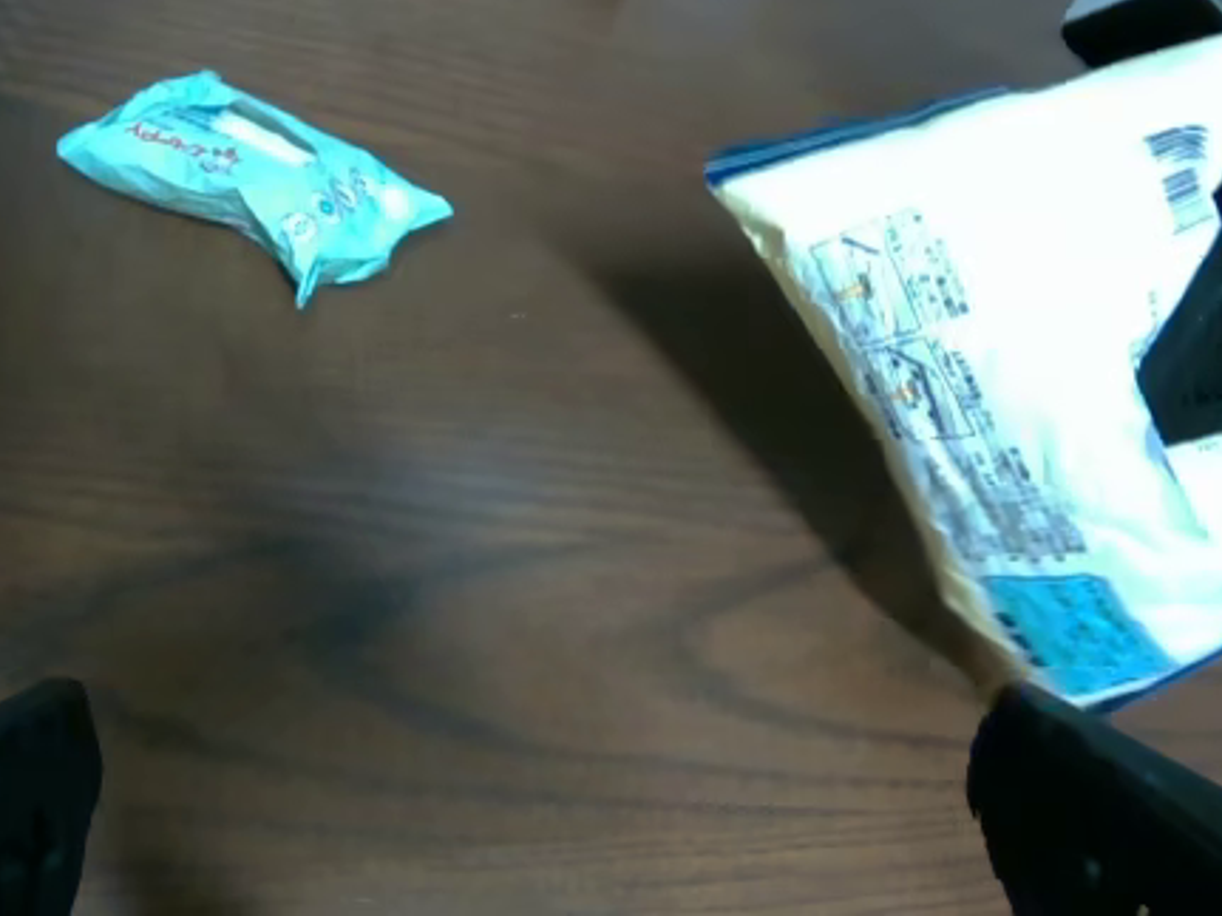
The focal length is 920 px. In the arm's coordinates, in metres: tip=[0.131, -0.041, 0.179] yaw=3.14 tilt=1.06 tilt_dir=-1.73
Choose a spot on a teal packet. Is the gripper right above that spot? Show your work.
Teal packet: pixel (197, 148)
Going straight down, the gripper lands at: (336, 902)
Offset right in the image ≈ -0.082 m
Offset up in the image ≈ 0.237 m
Image right, in the arm's axes = (cos(yaw), sin(yaw)) = (cos(3.14), sin(3.14)) = (-1.000, 0.002)
Image up, in the arm's axes = (-sin(yaw), cos(yaw)) = (-0.002, -1.000)
Move = offset right × image right + offset up × image up = -0.082 × (-1.000, 0.002) + 0.237 × (-0.002, -1.000) = (0.082, -0.237) m
New position = tip + move = (0.131, -0.041) + (0.082, -0.237) = (0.213, -0.278) m
Distance to move = √(0.082² + (-0.237)²) = 0.251 m
Lined up (within 0.02 m)? 0.251 ≥ 0.02, so no
